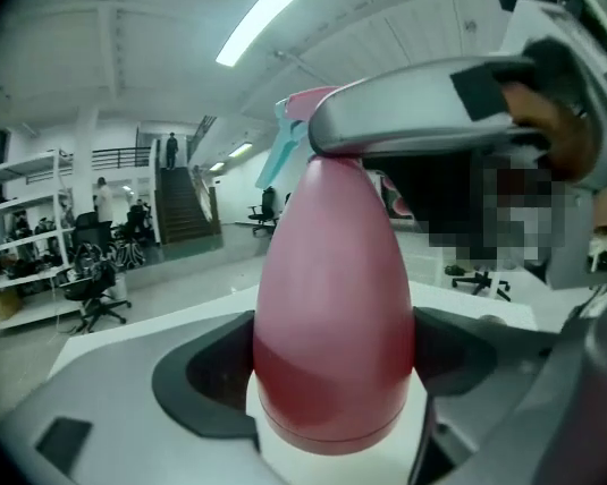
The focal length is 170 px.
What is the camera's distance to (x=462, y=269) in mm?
1298

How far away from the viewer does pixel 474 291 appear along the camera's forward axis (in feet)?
3.333

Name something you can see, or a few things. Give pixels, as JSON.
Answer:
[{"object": "pink bottle", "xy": [331, 290]}]

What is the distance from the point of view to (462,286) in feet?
3.905

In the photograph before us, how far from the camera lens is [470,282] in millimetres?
1154
